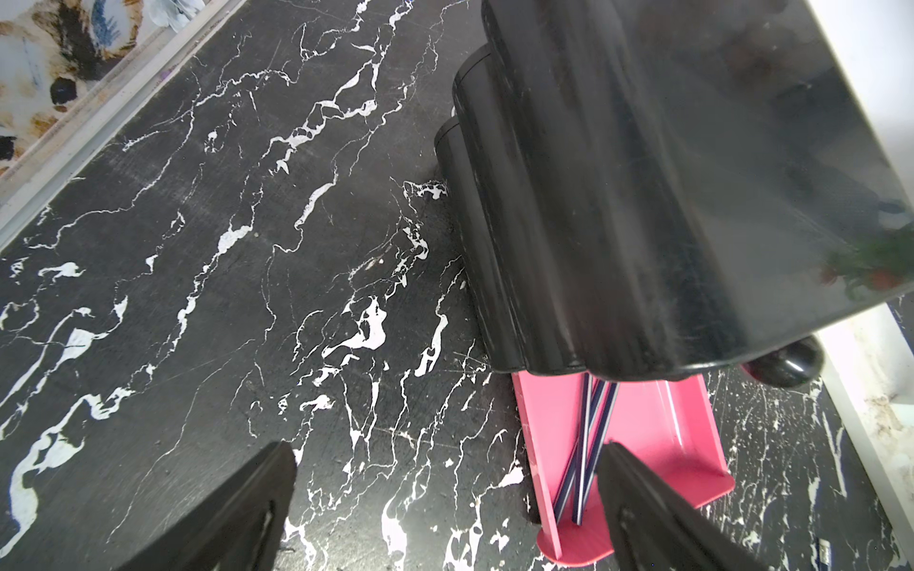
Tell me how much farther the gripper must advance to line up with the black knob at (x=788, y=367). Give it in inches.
Looks like 2.0in.
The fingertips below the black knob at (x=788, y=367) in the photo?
Yes.
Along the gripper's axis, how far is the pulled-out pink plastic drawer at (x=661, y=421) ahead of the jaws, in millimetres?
I'd say 146mm.
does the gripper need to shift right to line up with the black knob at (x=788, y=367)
Yes.
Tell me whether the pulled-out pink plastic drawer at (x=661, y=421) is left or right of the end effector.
It's right for the pulled-out pink plastic drawer at (x=661, y=421).
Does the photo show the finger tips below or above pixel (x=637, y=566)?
In the photo, the finger tips are above pixel (x=637, y=566).
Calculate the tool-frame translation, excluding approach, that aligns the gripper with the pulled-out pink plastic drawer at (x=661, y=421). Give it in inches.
The alignment correction needed for the pulled-out pink plastic drawer at (x=661, y=421) in the gripper's own frame is 7.8in to the right and 6.1in down.
